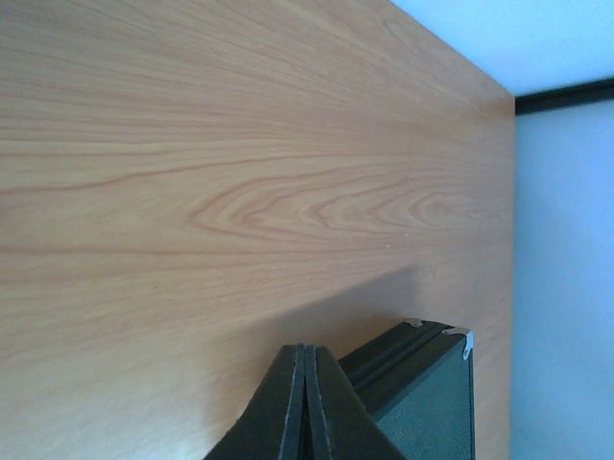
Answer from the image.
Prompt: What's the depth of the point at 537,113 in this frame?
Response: 658 mm

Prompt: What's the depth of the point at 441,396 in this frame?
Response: 297 mm

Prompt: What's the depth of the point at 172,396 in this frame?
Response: 199 mm

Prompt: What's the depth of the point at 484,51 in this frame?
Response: 462 mm

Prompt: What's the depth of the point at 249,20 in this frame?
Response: 230 mm

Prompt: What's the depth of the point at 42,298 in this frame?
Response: 156 mm

